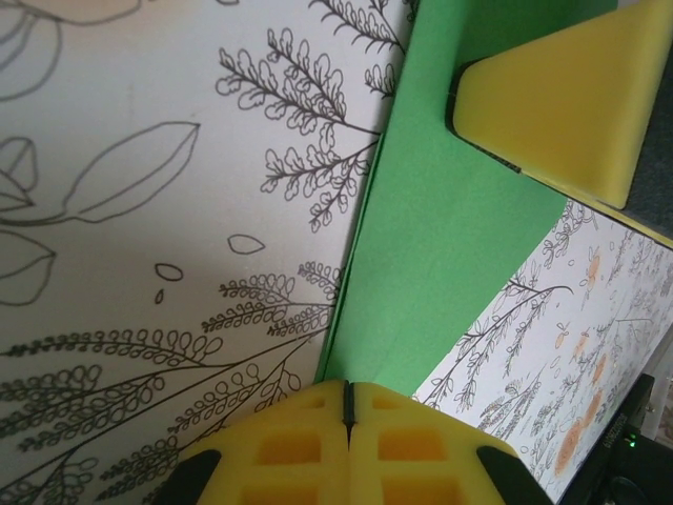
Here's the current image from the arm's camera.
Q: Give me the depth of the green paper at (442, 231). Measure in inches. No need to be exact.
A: About 4 inches
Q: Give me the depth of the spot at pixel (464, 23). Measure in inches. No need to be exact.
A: About 4 inches
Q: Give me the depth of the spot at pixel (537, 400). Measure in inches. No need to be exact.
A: About 8 inches
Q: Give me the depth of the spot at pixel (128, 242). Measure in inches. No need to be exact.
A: About 2 inches
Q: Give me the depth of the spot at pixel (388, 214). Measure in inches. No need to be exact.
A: About 4 inches
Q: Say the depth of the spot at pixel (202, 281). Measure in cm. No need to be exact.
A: About 7 centimetres
